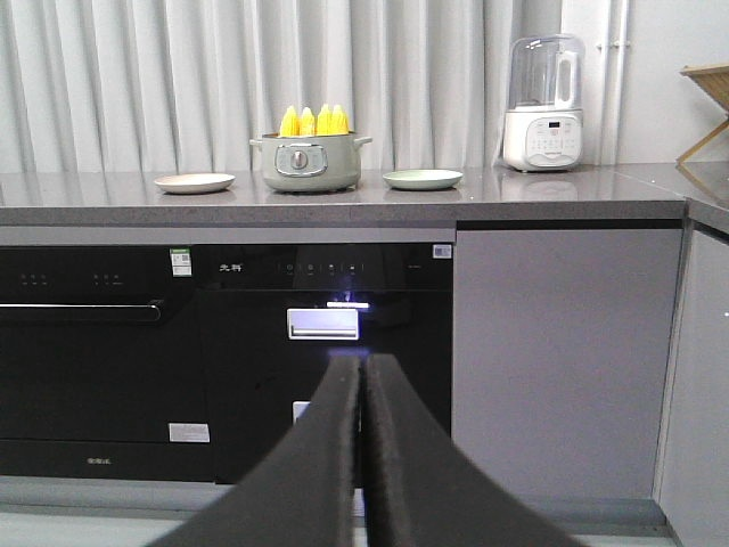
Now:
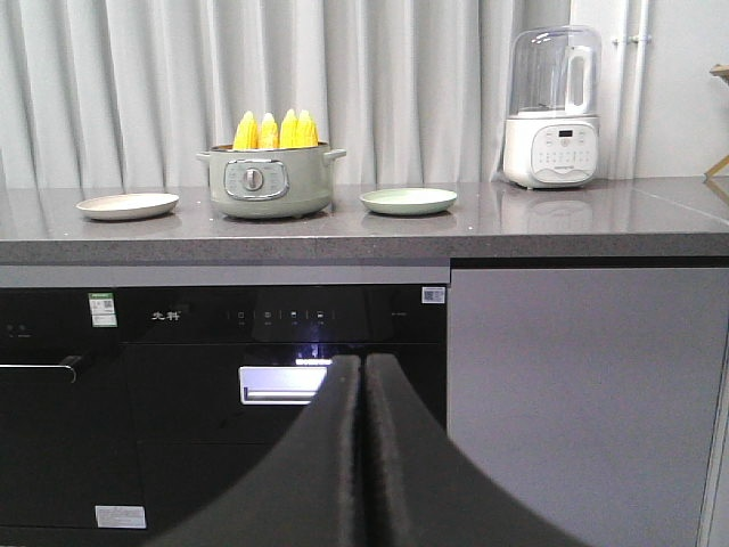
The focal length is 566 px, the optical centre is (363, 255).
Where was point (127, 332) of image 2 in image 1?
[199, 280]
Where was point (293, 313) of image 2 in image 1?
[330, 266]
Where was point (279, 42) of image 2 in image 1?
[313, 47]
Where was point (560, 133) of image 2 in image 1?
[550, 125]
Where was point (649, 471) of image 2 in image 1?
[616, 395]
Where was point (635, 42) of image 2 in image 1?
[616, 47]
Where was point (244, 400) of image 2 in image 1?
[291, 336]
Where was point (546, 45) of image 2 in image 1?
[538, 50]
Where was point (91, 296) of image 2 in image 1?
[172, 252]
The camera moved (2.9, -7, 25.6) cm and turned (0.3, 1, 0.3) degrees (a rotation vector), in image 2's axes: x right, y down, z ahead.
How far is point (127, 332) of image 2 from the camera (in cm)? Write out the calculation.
Same point in image 1: (199, 280)
Lens distortion: small
Corrected for the turn = (199, 280) rotated by (-0.3, -1, -0.3) degrees = (188, 284)
Disparity in x = 188 − 127 = 61 px
Pixels from centre = 188 − 363 = -175 px
Depth = (focal length × move right − pixels from centre × move ahead) / disparity = (566 × 2.9 − (-175) × 25.6) / 61 = (1641.4 − (-4480)) / 61 = 6121.4 / 61 = 100.4 cm
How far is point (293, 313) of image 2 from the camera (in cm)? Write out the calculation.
Same point in image 1: (330, 266)
Lens distortion: small
Corrected for the turn = (330, 266) rotated by (-0.3, -1, -0.3) degrees = (320, 269)
Disparity in y = 269 − 313 = -44 px
Pixels from centre = 269 − 255 = 14 px
Depth = (focal length × move down − pixels from centre × move ahead) / disparity = (566 × (-7) − 14 × 25.6) / (-44) = (-3962 − 358.4) / (-44) = -4320.4 / (-44) = 98.2 cm
